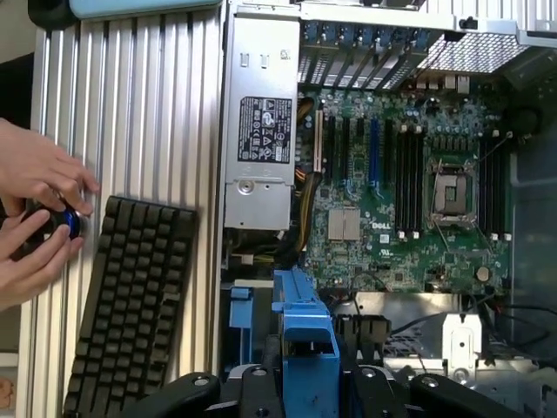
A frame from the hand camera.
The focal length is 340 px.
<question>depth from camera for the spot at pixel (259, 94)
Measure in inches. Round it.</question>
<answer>13 in</answer>
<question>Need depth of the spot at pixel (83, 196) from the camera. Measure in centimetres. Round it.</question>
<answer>48 cm</answer>
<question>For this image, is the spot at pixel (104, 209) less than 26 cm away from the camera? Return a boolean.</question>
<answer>false</answer>
